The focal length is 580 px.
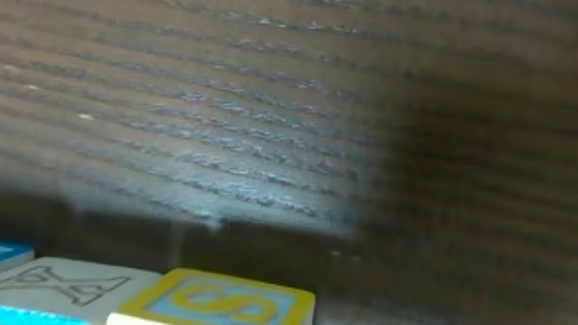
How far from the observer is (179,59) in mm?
118

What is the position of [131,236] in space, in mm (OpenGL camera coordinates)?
(-33, -16, -123)

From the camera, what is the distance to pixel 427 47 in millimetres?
108

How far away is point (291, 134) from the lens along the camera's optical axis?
4.51 inches

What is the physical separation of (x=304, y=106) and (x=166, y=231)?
39 millimetres

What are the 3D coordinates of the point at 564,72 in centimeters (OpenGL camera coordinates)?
(5.0, 1.6, -10.4)

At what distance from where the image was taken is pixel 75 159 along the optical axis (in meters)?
0.12

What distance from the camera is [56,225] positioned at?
126mm

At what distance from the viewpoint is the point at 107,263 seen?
125 mm

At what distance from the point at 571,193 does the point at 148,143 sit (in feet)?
0.27

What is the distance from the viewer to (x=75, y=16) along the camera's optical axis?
122 millimetres

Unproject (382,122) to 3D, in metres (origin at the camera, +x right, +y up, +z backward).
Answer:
(0.018, 0.008, -0.111)

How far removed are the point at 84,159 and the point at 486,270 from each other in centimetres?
8.5

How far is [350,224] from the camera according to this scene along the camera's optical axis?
0.11 metres

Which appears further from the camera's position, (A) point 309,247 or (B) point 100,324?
(A) point 309,247

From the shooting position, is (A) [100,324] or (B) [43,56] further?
(B) [43,56]

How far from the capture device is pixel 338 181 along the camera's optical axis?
4.46 inches

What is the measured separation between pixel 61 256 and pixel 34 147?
2.4cm

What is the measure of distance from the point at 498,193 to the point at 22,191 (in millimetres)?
100

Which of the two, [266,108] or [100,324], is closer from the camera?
[100,324]

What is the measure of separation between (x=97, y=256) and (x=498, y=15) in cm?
9.4
